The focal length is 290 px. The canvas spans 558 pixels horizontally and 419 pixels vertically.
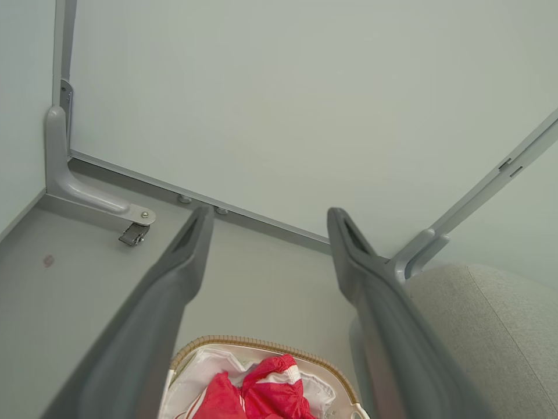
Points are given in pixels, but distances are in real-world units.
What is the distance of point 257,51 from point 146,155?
1.103 ft

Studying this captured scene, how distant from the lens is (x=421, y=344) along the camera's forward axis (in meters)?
0.06

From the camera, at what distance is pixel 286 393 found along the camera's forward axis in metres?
0.41

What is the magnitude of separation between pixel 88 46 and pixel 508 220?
113.3 centimetres

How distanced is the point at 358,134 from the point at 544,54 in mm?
385

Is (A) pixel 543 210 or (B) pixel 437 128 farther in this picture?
(A) pixel 543 210

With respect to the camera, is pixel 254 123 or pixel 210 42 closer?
pixel 210 42

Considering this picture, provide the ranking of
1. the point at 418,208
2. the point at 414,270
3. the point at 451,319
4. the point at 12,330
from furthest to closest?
1. the point at 414,270
2. the point at 418,208
3. the point at 451,319
4. the point at 12,330

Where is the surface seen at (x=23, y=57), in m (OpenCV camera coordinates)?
(-0.323, -0.193, 0.319)

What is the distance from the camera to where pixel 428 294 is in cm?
56.8

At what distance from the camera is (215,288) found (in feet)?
2.09

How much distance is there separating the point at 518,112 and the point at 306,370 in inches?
27.64

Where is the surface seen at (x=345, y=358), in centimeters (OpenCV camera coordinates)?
(15.5, 34.7, 67.3)

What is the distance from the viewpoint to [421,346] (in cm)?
6.0

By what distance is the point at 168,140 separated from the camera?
609 millimetres

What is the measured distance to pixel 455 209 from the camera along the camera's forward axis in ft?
2.65

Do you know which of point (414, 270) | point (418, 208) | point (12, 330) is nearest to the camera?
point (12, 330)

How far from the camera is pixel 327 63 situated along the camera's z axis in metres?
0.53

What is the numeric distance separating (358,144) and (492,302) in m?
0.39

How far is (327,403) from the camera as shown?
457mm

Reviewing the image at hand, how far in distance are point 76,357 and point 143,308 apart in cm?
51.4

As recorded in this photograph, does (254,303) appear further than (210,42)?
Yes

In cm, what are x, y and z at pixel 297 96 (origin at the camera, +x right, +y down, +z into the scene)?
(3.9, -23.1, 56.9)
